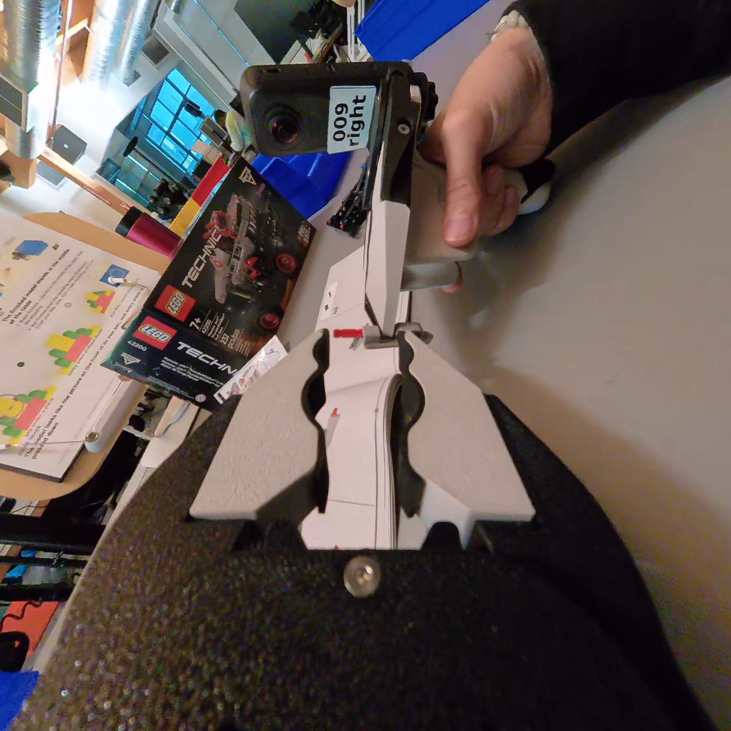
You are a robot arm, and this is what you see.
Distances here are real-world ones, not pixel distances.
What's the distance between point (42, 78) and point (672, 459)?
616.7 cm
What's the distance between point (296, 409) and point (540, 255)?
18.7 cm
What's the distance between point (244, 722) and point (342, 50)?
374.2 cm
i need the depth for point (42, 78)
355.4 cm
